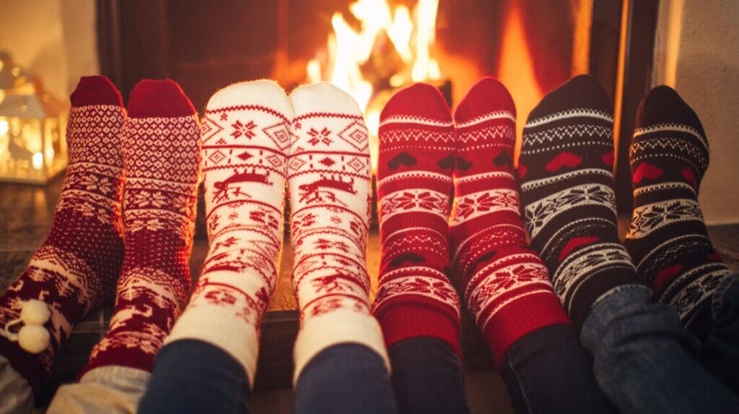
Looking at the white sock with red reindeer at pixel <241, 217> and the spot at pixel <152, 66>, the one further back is the spot at pixel <152, 66>.
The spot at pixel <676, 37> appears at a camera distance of 1154mm.
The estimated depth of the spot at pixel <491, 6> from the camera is 1338mm.
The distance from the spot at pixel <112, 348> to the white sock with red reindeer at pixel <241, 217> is 214mm.
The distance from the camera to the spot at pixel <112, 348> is 835mm.
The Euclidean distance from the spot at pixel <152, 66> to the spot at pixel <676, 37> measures 639mm.
